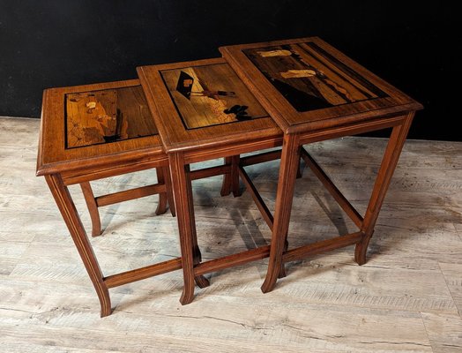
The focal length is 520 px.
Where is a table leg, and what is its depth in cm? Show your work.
Pixel: (283, 208)
Endpoints: (271, 289), (294, 134)
Size in the image = √((294 − 271)² + (289 − 134)²) = 157 px
Actual size ≈ 48.6 cm
Depth = focal length × actual size ÷ size in the image = 520 × 48.6 ÷ 157 = 161.0 cm
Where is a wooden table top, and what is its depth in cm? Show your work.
Pixel: (313, 85)
Endpoints: (221, 53), (421, 108)
Size in the image = √((421 − 221)² + (108 − 53)²) = 207 px
Actual size ≈ 65.7 cm
Depth = focal length × actual size ÷ size in the image = 520 × 65.7 ÷ 207 = 165.0 cm
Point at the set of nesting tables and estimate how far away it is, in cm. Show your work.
Pixel: (217, 130)
Endpoints: (40, 175), (421, 106)
Size in the image = √((421 − 40)² + (175 − 106)²) = 387 px
Actual size ≈ 118.7 cm
Depth = focal length × actual size ÷ size in the image = 520 × 118.7 ÷ 387 = 159.5 cm
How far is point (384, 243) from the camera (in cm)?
204.3
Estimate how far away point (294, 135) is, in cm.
146.7
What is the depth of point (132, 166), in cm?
148.5
